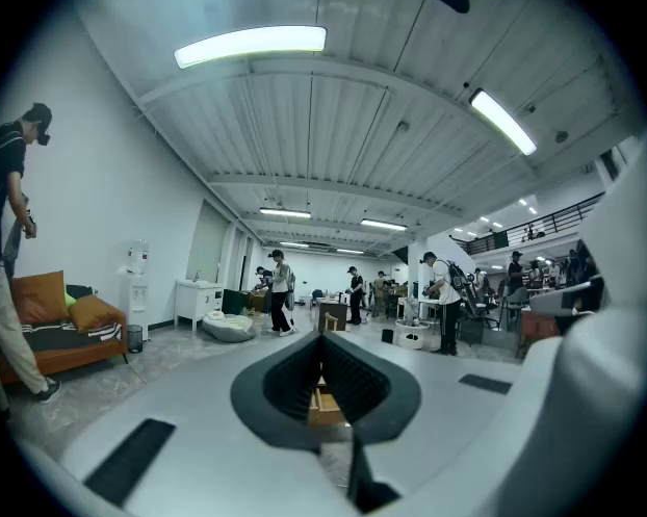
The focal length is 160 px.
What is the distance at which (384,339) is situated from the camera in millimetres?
2688

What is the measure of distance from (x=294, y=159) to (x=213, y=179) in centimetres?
164.0

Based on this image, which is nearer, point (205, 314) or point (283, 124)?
point (283, 124)

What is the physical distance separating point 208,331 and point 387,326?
4.21 metres

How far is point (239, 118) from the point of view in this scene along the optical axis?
1.36 meters

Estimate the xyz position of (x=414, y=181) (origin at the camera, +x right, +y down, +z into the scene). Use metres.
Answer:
(1.588, -1.331, 2.348)

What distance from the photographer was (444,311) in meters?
2.07

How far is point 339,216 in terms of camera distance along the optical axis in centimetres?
415.3

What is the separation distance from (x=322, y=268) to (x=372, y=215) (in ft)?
8.14

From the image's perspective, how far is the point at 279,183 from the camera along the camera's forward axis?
251.9 centimetres

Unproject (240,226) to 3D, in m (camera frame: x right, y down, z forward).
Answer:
(-2.607, -1.014, 4.547)

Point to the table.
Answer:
(324, 403)

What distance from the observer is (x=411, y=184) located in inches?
96.32

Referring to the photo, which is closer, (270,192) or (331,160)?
(331,160)

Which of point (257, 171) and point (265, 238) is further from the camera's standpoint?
point (265, 238)

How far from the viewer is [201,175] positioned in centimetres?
214.1

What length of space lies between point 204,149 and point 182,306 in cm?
261.7

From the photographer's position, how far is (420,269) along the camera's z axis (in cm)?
435.2
